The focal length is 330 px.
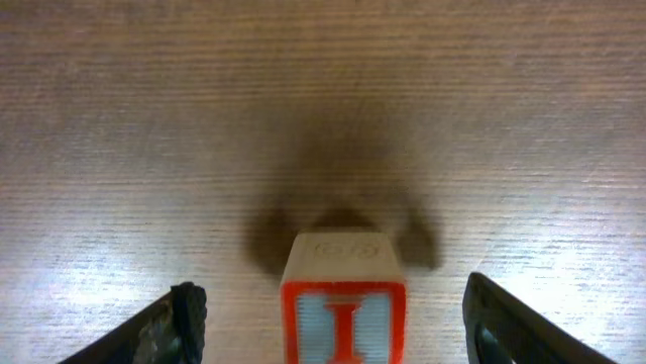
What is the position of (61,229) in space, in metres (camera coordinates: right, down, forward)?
(-0.091, 0.016, 0.112)

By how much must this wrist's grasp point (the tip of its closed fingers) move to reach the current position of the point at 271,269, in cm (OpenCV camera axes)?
(-1.7, -0.4, 1.6)

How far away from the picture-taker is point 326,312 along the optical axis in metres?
0.08

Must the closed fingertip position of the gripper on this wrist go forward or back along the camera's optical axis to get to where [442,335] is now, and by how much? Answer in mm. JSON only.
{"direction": "forward", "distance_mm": 19}

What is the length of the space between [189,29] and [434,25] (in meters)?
0.07

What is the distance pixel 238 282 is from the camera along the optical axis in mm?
113

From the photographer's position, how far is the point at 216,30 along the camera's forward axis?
9.4cm

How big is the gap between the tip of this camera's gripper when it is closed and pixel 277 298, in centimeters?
2.5

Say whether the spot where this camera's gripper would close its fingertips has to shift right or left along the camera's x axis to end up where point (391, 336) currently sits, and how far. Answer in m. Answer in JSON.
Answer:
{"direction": "right", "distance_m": 0.018}

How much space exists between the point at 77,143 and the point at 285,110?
6.8cm

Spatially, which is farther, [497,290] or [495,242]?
[495,242]

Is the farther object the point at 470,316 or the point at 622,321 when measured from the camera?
the point at 622,321

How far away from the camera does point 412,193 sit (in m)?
0.10

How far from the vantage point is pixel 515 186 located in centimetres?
10.0

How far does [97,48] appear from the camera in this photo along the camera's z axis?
9.7 cm

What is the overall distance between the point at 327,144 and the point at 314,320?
50 millimetres

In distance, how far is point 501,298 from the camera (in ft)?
0.25

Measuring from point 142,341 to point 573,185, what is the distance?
0.401 feet

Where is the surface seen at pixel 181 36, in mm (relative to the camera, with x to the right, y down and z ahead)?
(-42, -43, 95)

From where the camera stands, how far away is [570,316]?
110 millimetres

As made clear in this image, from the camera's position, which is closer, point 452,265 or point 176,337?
point 176,337

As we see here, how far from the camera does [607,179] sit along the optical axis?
0.324ft

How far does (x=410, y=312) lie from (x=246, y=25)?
105 millimetres

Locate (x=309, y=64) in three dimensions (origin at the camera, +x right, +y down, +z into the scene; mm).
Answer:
(-4, -34, 95)

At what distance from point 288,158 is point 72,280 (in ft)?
0.30
